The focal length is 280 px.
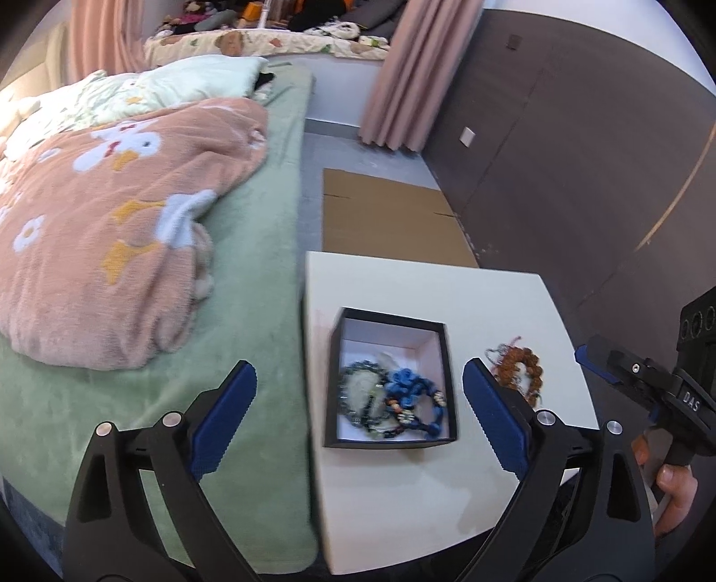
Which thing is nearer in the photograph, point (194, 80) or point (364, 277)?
point (364, 277)

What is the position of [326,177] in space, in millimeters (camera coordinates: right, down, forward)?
(-154, -537, 1276)

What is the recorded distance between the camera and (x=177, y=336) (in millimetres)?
231

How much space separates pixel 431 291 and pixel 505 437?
30.6 cm

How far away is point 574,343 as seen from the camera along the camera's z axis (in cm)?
65.0

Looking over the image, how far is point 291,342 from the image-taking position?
280 mm

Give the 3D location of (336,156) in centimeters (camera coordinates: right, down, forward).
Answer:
(-12.5, -74.3, 144.1)

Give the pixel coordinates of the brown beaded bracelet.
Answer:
(519, 367)

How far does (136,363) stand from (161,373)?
2.9 centimetres

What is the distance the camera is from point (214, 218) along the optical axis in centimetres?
34.5

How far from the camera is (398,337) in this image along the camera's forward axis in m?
0.28

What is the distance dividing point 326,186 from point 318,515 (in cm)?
125.5

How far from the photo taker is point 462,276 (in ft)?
1.32

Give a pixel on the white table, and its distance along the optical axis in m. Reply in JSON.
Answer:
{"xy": [448, 287], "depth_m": 0.380}

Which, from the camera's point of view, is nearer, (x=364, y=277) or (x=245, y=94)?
(x=364, y=277)

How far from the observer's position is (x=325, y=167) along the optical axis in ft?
4.41

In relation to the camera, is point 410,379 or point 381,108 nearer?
point 410,379

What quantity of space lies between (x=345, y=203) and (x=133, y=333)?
109.5cm

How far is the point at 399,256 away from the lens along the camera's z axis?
3.498ft

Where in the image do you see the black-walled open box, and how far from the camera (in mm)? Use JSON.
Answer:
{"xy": [394, 381], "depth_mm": 250}
